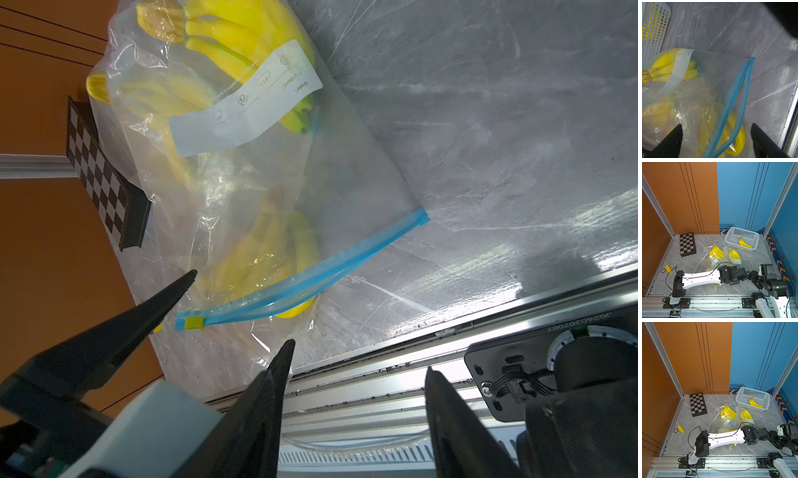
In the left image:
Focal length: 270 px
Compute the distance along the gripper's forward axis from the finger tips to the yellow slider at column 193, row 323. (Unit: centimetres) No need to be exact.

~10 cm

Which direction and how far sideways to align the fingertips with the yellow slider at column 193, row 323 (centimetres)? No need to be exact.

13 cm left

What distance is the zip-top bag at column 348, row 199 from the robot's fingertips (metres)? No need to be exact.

~0.24 m

